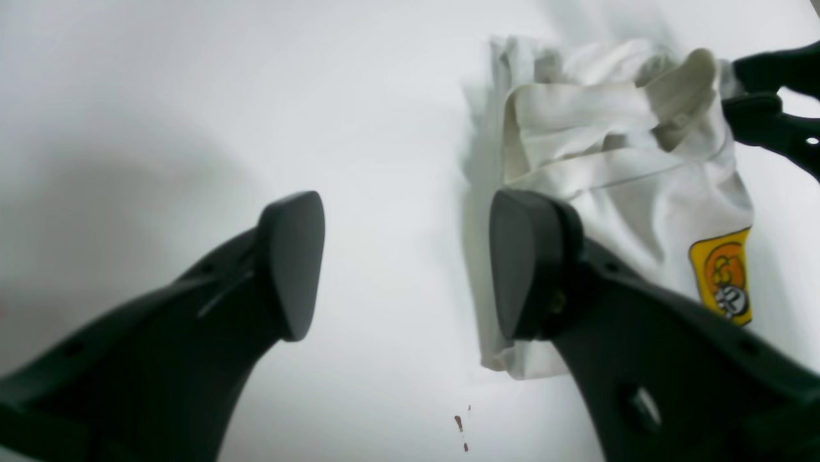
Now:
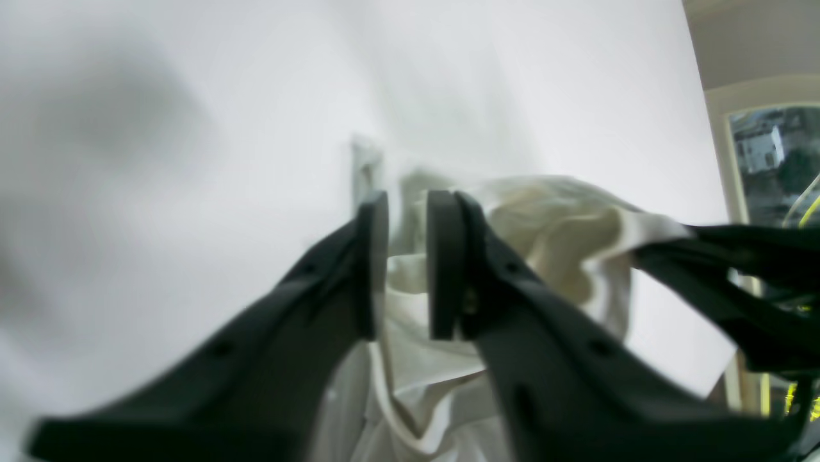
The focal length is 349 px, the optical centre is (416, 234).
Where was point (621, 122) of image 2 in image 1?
[756, 19]
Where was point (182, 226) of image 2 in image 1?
[417, 138]
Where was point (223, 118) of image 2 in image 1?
[427, 71]
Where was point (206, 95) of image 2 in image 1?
[416, 59]
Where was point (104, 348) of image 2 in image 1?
[392, 209]
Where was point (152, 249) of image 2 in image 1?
[405, 153]
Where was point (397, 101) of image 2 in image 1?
[535, 40]
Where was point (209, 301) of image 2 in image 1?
[439, 183]
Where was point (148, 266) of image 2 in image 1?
[405, 163]
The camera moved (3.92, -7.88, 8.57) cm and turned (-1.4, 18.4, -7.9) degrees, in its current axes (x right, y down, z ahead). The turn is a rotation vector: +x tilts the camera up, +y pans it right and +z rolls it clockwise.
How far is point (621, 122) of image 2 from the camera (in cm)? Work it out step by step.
Same point in image 1: (756, 19)
Lens distortion: too large to triangulate
Depth: about 40.4 cm
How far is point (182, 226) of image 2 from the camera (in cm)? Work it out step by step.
Same point in image 1: (417, 138)
Lens distortion: small
Corrected for the turn = (417, 138) rotated by (1.4, -18.4, 7.9) degrees = (316, 117)
Disparity in x = 316 - 182 = 134 px
Pixels from centre = 316 - 416 = -100 px
Depth = (focal length * move right - pixels from centre * move ahead) / disparity = (349 * 3.92 - (-100) * 8.57) / 134 = (1368.08 - (-857)) / 134 = 2225.08 / 134 = 16.6 cm
